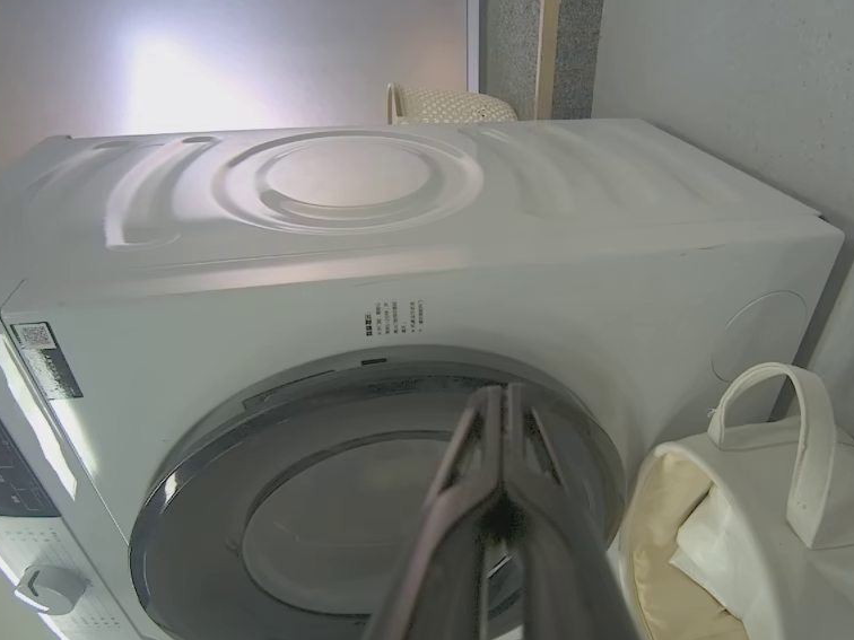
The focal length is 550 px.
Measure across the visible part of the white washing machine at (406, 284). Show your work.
Real size ≈ 80.8 cm
Edge pixels: (4, 571), (636, 121)
Size in pixels = √((636 - 4)² + (571 - 121)²) = 776 px
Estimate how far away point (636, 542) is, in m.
0.591
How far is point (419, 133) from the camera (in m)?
0.658
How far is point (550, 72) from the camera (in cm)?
86.8
